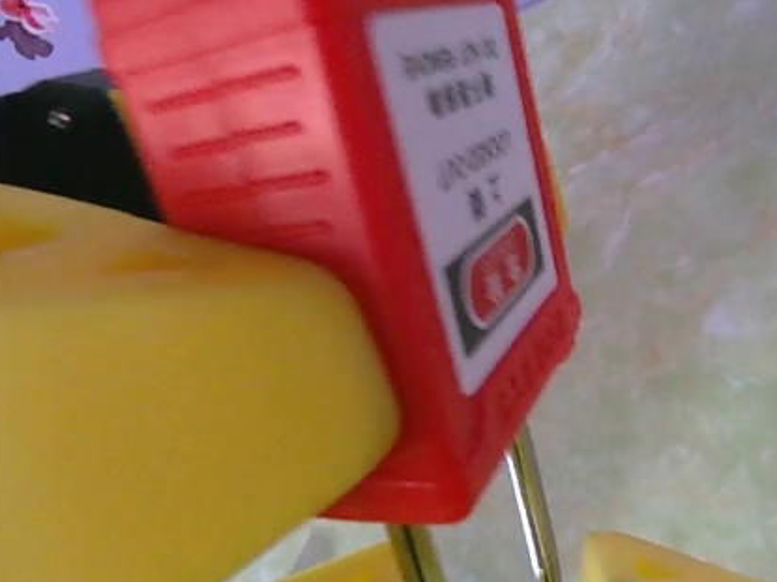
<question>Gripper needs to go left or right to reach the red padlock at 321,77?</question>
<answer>To line up with the red padlock at 321,77, the gripper must shift left.</answer>
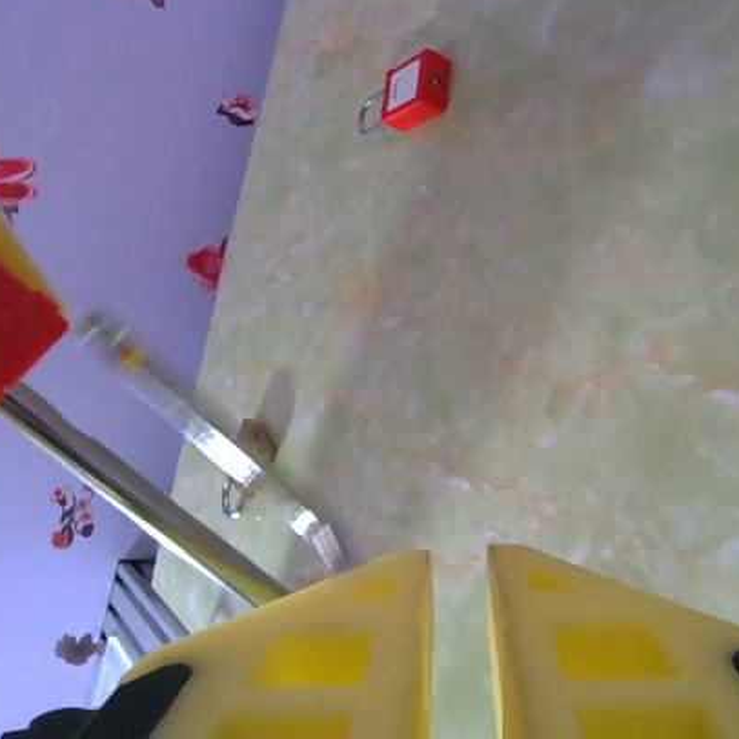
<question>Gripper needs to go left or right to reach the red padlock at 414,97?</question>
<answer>To line up with the red padlock at 414,97, the gripper must shift left.</answer>
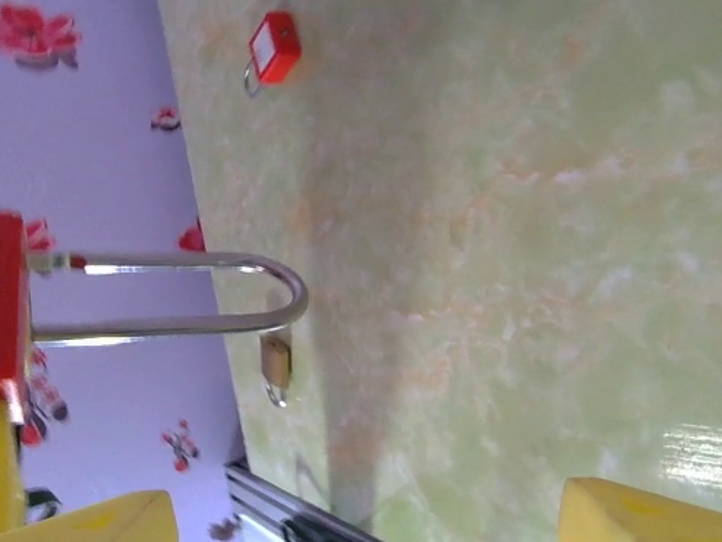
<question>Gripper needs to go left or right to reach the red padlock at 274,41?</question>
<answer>To line up with the red padlock at 274,41, the gripper must shift left.</answer>
